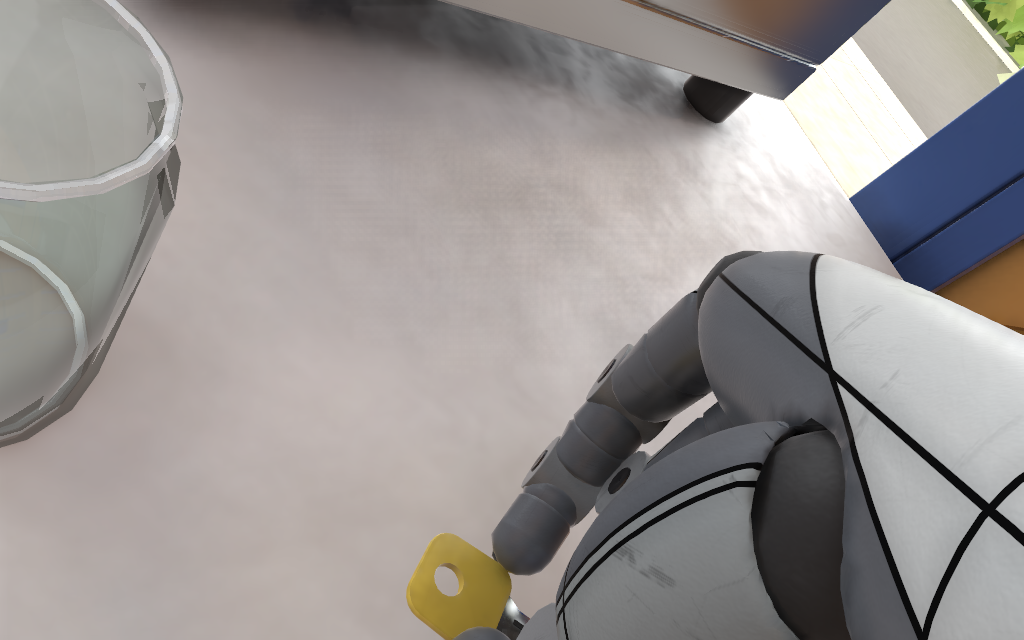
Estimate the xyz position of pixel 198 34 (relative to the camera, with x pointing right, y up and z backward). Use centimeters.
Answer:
(-13.5, 12.3, -34.1)

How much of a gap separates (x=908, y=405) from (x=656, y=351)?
3.23 inches

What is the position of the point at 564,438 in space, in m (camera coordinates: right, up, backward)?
(0.012, -0.028, -0.185)

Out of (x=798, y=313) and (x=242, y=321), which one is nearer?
(x=798, y=313)

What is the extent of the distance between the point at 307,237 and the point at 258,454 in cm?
9.8

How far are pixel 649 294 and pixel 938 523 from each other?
0.37 meters

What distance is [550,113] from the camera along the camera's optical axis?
48.1cm

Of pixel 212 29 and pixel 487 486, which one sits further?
pixel 212 29

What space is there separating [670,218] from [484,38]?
160mm

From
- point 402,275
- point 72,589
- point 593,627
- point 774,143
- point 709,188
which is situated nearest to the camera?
point 593,627

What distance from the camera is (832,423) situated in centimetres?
8.4

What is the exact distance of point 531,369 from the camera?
347mm

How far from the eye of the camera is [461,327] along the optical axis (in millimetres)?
336

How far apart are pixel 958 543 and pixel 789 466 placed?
0.074 ft

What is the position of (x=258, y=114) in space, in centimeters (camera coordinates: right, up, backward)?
(-10.8, 8.7, -33.6)

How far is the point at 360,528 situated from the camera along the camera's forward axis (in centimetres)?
25.8

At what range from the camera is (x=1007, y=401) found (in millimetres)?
69

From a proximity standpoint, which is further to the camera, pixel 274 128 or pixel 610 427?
pixel 274 128

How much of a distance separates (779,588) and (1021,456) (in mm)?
27

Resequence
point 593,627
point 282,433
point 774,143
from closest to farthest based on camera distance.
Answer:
point 593,627, point 282,433, point 774,143

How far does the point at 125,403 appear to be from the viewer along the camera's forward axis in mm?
237

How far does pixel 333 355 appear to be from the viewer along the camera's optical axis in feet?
0.95

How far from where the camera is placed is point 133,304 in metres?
0.26
